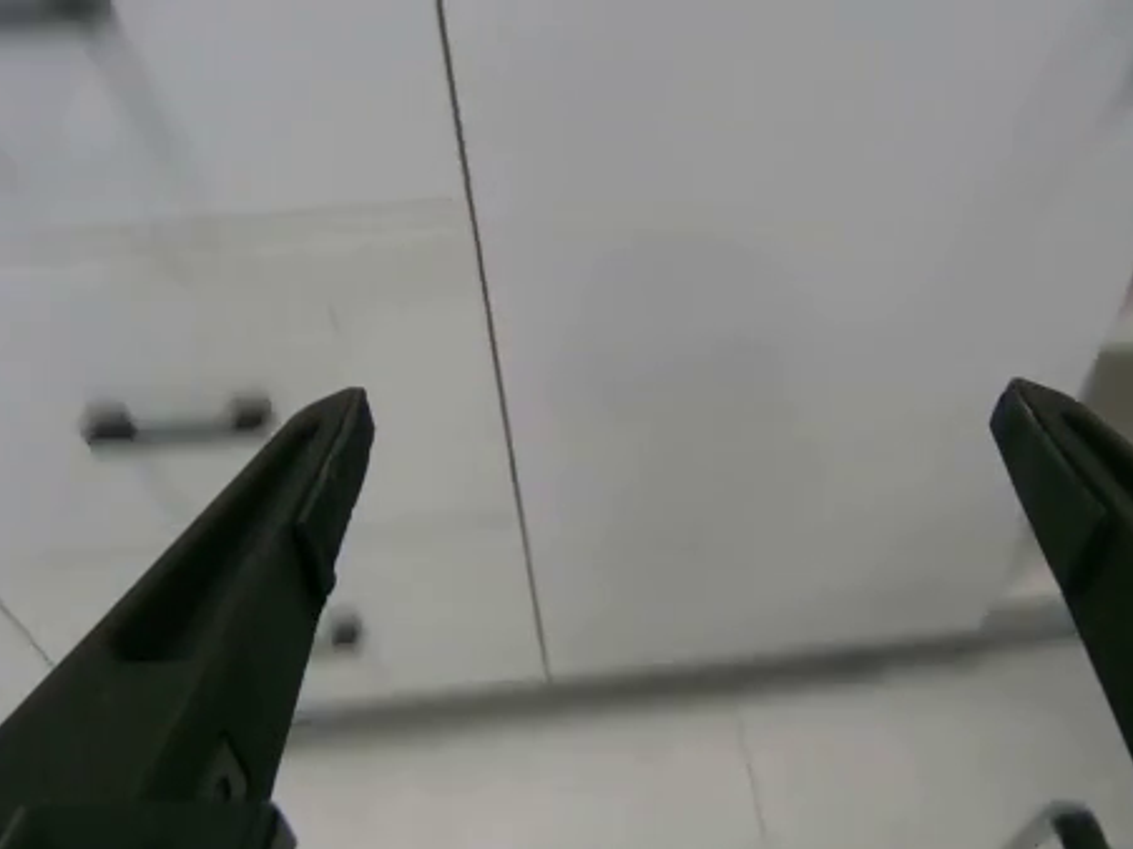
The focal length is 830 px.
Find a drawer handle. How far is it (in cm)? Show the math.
Pixel: (111, 428)
Edge pixels: (83, 426), (271, 417)
Size in the image = sqrt((271 - 83)^2 + (426 - 417)^2) = 188 px
Actual size: about 10.0 cm
Depth = focal length * actual size / size in the image = 830 * 10.0 / 188 = 44.1 cm
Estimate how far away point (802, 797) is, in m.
0.70
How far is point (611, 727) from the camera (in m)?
0.74
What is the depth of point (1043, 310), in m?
0.49
